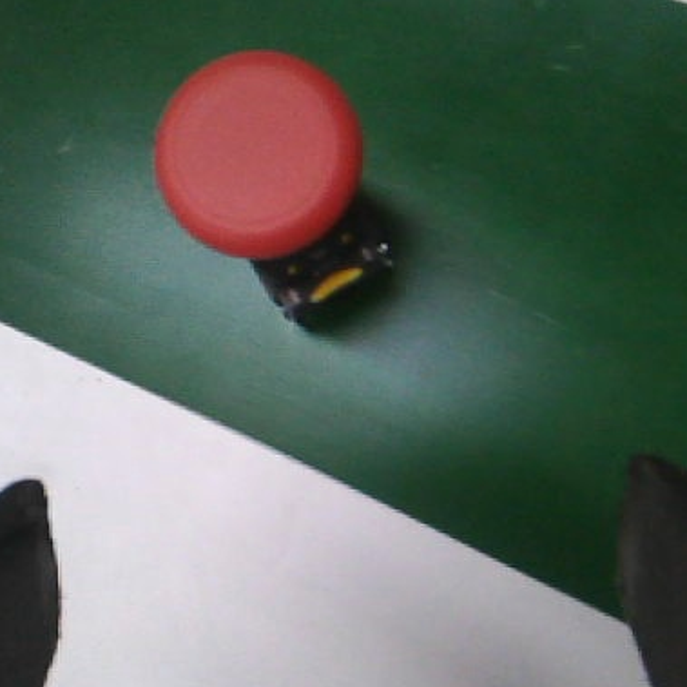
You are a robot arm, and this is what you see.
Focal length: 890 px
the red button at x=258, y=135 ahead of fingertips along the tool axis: 6.6 cm
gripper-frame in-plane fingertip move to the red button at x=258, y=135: Left 1.6 cm, up 4.1 cm
